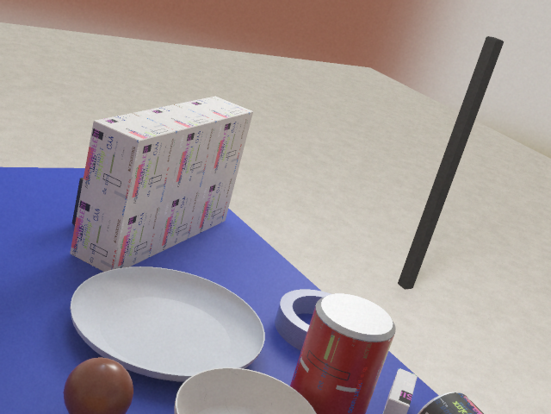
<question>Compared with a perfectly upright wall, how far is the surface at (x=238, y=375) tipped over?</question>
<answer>7°.</answer>
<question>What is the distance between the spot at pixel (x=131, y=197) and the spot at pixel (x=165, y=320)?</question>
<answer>0.137 m.</answer>
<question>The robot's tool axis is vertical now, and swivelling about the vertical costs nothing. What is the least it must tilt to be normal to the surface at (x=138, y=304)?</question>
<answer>0°.</answer>
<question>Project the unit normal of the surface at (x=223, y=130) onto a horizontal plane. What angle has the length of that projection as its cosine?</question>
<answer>0°.</answer>
